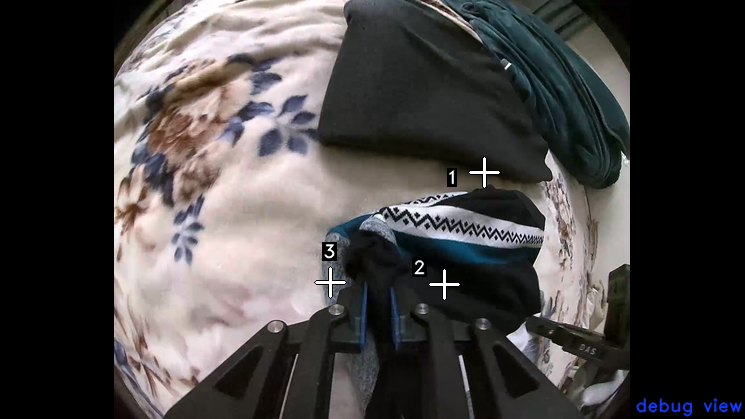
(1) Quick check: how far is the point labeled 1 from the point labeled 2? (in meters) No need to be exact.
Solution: 0.11 metres
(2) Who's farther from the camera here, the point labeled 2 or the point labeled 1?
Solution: That would be the point labeled 1.
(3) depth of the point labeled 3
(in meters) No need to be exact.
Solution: Maybe 0.10 metres.
